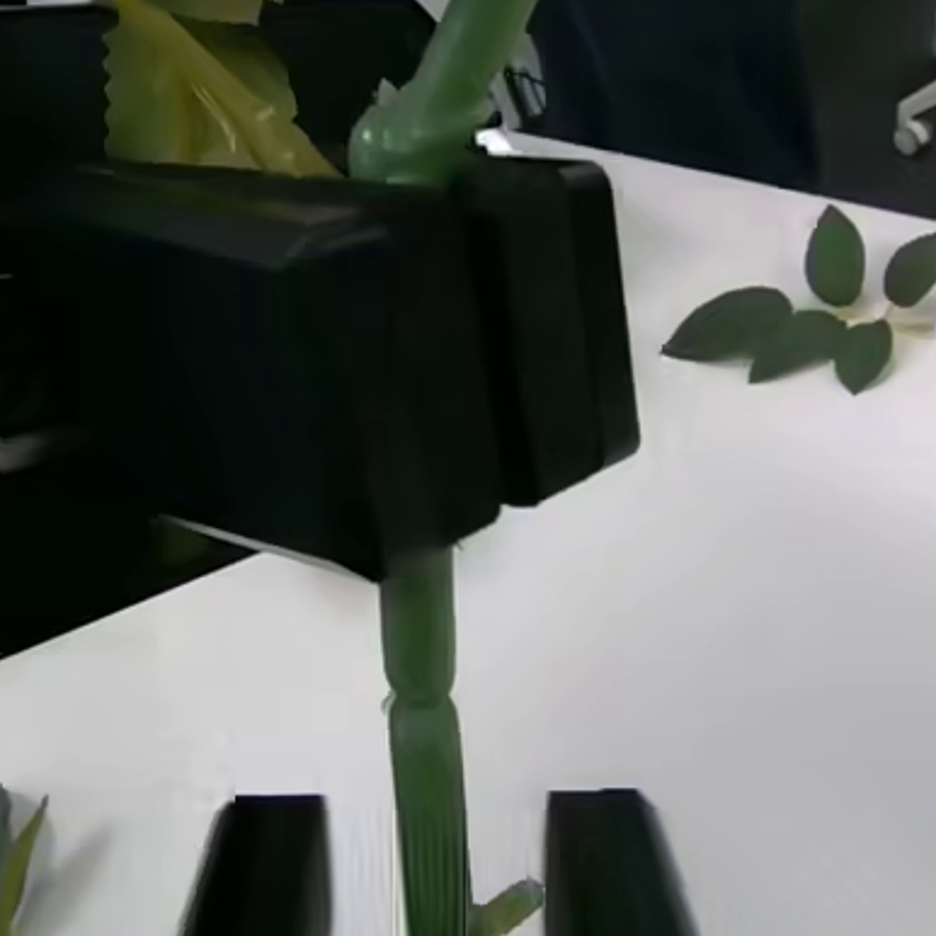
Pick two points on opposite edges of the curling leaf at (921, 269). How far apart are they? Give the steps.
Actual size ≈ 2.5 cm
Edges: (900, 248), (935, 282)
Size in pixels = sqrt((935 - 900)^2 + (282 - 248)^2) = 49 px
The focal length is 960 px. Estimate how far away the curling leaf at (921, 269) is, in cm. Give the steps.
Depth = focal length * actual size / size in pixels = 960 * 2.5 / 49 = 49.0 cm
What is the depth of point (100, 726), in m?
0.497
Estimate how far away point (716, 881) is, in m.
0.321
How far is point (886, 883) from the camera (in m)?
0.301
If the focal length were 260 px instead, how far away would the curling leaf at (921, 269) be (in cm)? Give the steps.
Depth = focal length * actual size / size in pixels = 260 * 2.5 / 49 = 13.3 cm
